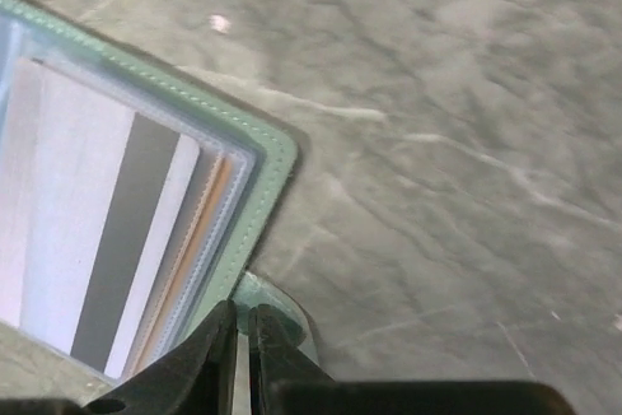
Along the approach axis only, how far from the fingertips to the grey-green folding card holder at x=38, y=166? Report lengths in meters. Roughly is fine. ~0.03 metres
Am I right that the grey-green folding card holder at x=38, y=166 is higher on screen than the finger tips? yes
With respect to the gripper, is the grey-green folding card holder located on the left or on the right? left
